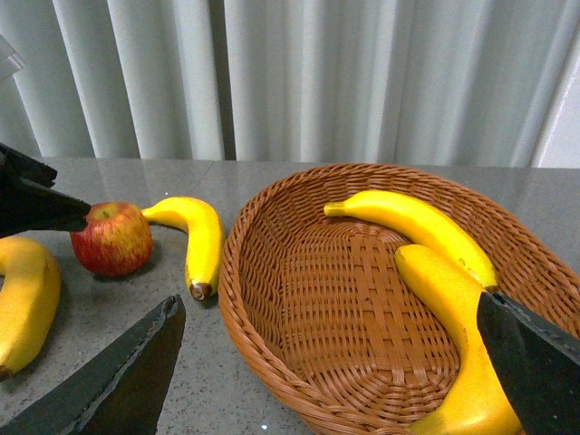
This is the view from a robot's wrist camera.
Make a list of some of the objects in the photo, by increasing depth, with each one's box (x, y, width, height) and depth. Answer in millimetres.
1. yellow banana: [395, 245, 126, 190], 186 mm
2. yellow banana: [0, 236, 61, 145], 285 mm
3. brown wicker basket: [219, 164, 361, 271], 307 mm
4. red apple: [70, 202, 83, 75], 329 mm
5. yellow banana: [324, 190, 174, 98], 364 mm
6. yellow banana: [142, 197, 83, 104], 373 mm

